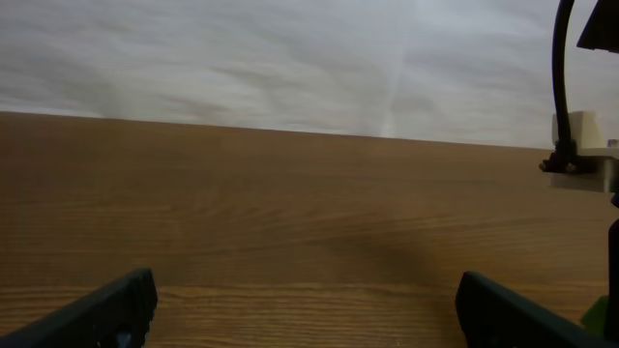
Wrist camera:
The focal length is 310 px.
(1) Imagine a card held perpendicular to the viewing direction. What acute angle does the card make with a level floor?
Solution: 60°
